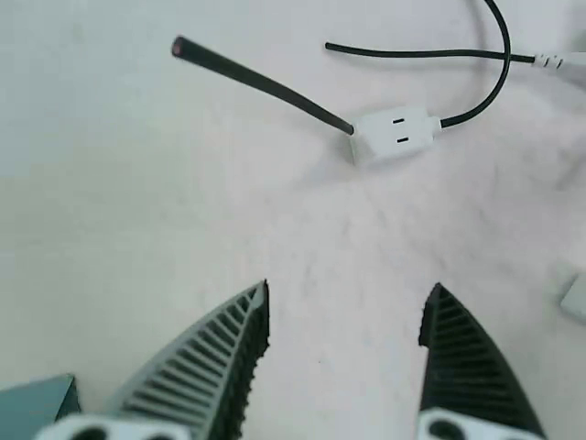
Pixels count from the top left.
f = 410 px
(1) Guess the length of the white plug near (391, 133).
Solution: 57 mm
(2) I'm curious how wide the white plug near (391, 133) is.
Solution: 31 mm
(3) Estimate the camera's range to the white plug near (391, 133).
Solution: 267 mm
